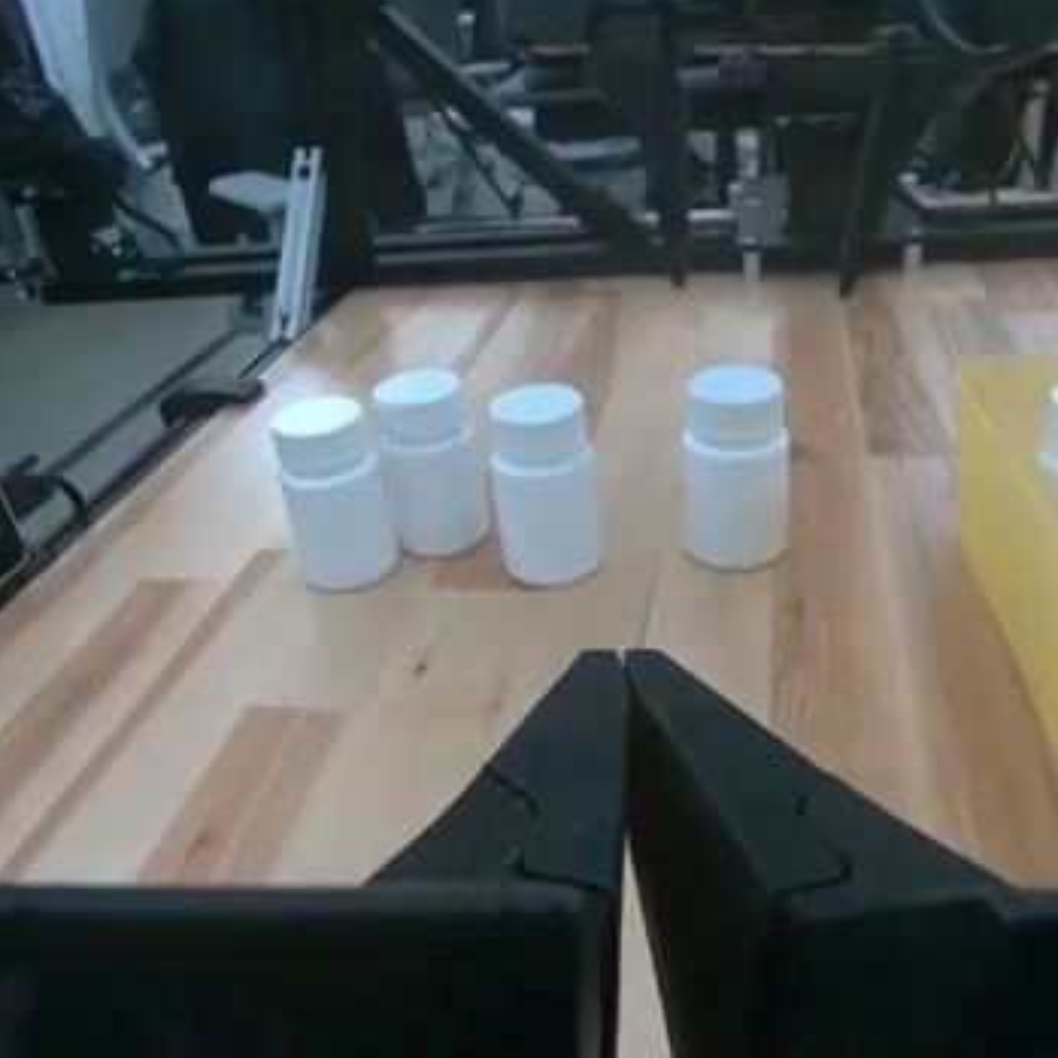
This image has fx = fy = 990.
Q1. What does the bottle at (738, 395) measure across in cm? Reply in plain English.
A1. I'd estimate 3.9 centimetres.

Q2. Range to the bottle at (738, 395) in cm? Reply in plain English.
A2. It's roughly 35.4 centimetres from the lens.

